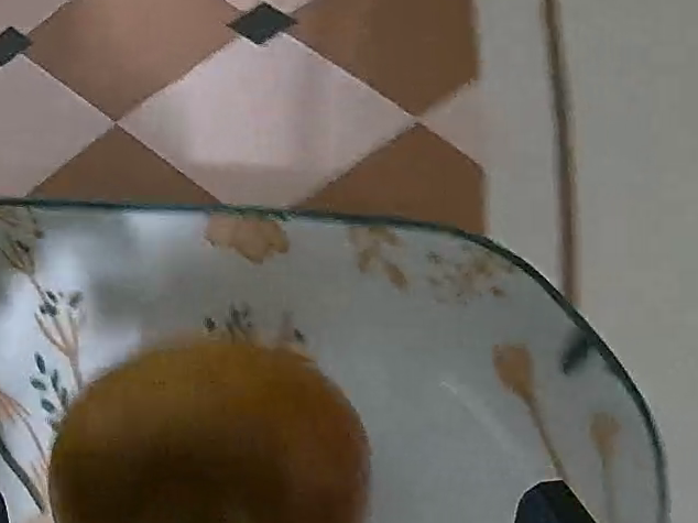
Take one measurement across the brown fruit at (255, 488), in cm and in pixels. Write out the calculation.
Real span ≈ 5.8 cm
Opposite edges: (48, 488), (368, 488)
Apparent span = 368 - 48 = 320 px
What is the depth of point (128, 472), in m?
0.111
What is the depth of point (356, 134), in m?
0.175
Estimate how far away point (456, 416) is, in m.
0.154
